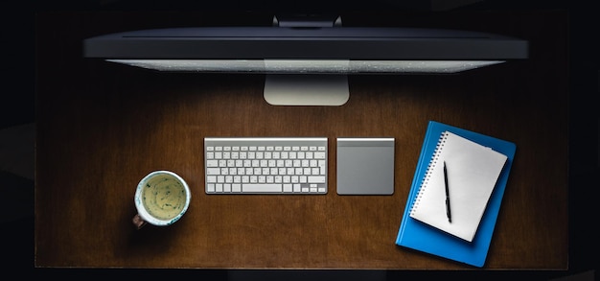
From where the camera is, is the spot at pixel (331, 42) the more distant one compared to the white notepad page near (462, 185)?
no
Compute the depth of the monitor stand near (306, 81) in camera coordinates. Reply in plain English.
In this image, the depth of the monitor stand near (306, 81) is roughly 1.57 metres.
Could you tell me how far apart the blue notebook cover near (436, 236) and the white keyboard near (265, 165) really are? Reply in plain English.
The distance of the blue notebook cover near (436, 236) from the white keyboard near (265, 165) is about 0.40 metres.
If you measured straight from the monitor stand near (306, 81) to the white notepad page near (462, 185) with a ruler, what would you get? Reply in plain English.
The distance from the monitor stand near (306, 81) to the white notepad page near (462, 185) is 0.40 metres.
Estimate the real-world distance between the black pen near (447, 196) and the spot at pixel (519, 125). Reply in plain English.
The Euclidean distance from the black pen near (447, 196) to the spot at pixel (519, 125) measures 0.22 metres.
Work out how far the blue notebook cover near (436, 236) is from the camera's viewpoint. Reply in plain English.
Looking through the camera, the blue notebook cover near (436, 236) is about 1.57 metres away.
